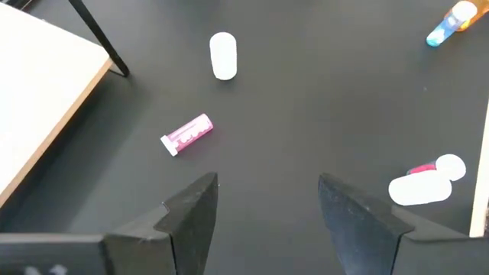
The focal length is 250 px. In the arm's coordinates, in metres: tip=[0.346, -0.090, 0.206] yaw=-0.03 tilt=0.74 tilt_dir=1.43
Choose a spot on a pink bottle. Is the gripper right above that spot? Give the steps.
Pink bottle: at (187, 134)
Spot straight below the gripper: (239, 218)
Gap right in the picture ≈ -0.066 m
Gap up in the picture ≈ 0.097 m
Picture right, in the arm's axes = (cos(yaw), sin(yaw)) = (cos(-0.03), sin(-0.03)) = (1.000, -0.030)
Picture up, in the arm's axes = (-sin(yaw), cos(yaw)) = (0.030, 1.000)
Move = gap right × picture right + gap up × picture up = -0.066 × (1.000, -0.030) + 0.097 × (0.030, 1.000) = (-0.063, 0.099) m
Target = tip + move = (0.346, -0.090) + (-0.063, 0.099) = (0.283, 0.009) m
Distance to move = √((-0.063)² + 0.099²) = 0.117 m
Lined up (within 0.02 m)? 0.117 ≥ 0.02, so no
